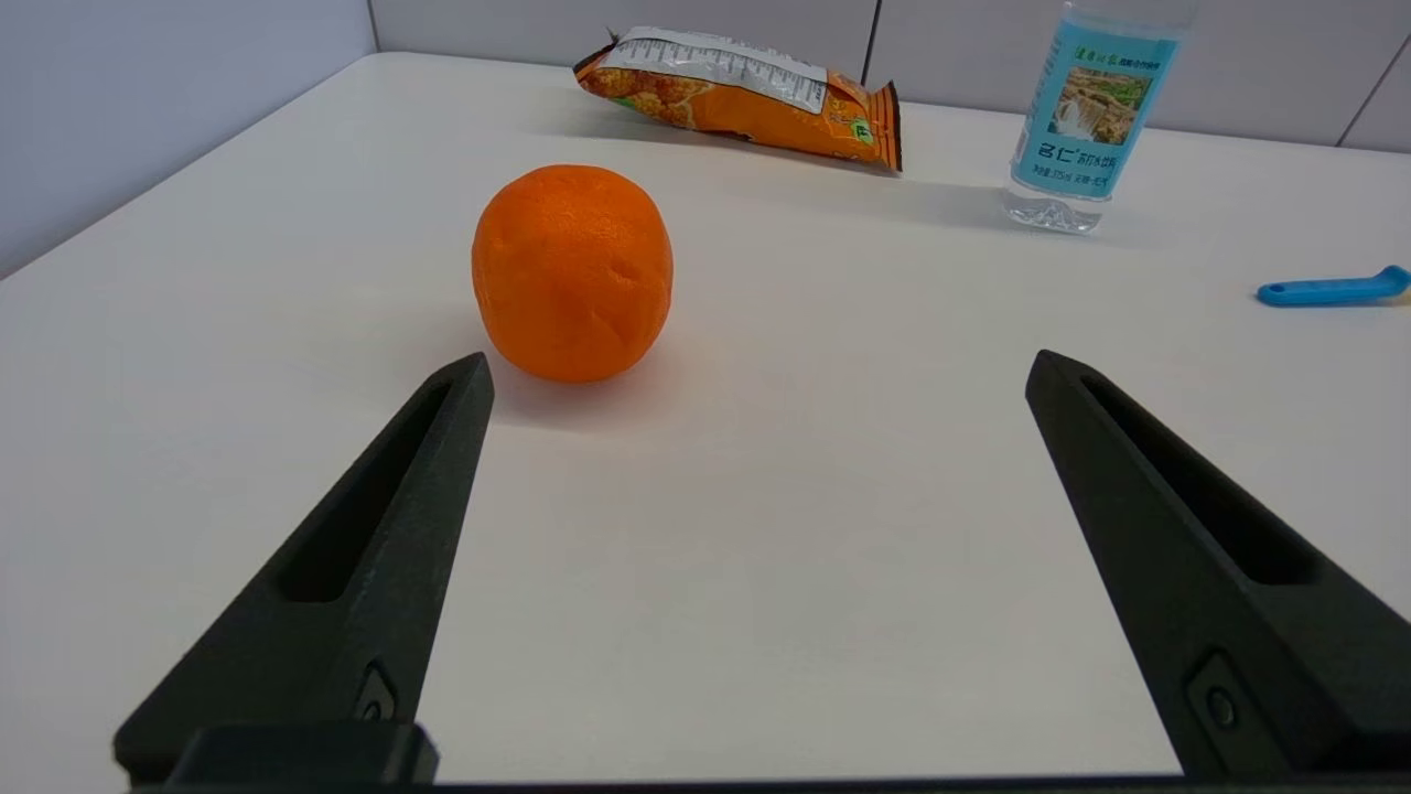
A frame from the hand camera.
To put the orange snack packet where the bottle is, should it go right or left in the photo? right
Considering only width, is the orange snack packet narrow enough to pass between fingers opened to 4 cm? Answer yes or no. no
